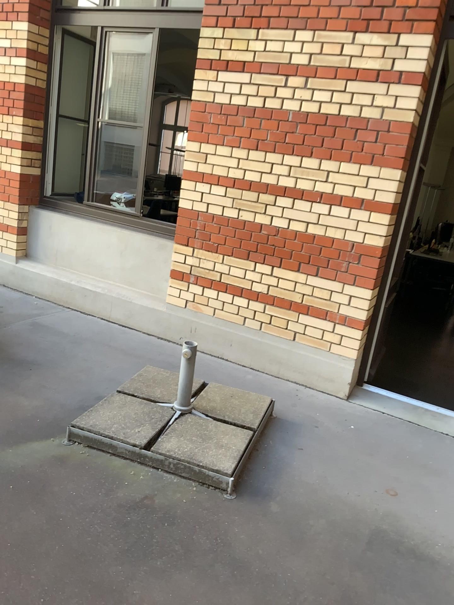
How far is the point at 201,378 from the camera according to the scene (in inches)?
138

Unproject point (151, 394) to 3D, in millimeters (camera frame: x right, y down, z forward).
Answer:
(-431, 528, 2836)

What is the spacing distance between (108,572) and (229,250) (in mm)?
2393

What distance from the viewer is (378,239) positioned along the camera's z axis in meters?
3.23

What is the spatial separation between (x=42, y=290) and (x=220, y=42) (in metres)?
2.57

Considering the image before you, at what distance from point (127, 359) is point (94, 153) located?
2.06 m

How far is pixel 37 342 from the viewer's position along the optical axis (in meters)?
3.65

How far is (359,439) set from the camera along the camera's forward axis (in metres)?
2.95

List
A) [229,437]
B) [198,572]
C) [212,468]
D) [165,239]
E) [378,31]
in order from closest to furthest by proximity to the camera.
1. [198,572]
2. [212,468]
3. [229,437]
4. [378,31]
5. [165,239]

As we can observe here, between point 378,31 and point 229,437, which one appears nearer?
point 229,437

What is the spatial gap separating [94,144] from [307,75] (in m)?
2.13

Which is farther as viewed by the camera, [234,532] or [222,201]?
[222,201]

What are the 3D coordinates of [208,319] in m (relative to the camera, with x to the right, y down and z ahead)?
(-0.15, 0.14, 3.88)

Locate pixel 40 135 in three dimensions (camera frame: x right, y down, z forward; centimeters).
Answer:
(-171, -151, 459)

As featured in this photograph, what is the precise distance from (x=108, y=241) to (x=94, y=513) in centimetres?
278

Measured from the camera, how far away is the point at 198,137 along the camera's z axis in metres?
3.70

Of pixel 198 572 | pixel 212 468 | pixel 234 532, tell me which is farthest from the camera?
pixel 212 468

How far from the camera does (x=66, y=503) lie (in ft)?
6.79

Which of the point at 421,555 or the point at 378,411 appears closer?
the point at 421,555

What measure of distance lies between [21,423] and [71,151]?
10.1ft

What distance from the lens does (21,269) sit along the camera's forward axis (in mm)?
4598

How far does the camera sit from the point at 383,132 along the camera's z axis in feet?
10.2

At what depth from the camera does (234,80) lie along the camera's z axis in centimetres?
350
